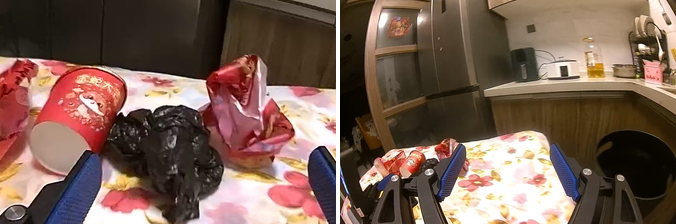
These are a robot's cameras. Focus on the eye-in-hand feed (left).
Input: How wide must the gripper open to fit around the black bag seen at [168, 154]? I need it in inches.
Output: 3.6 in.
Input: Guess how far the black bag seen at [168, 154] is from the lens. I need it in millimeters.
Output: 186 mm.
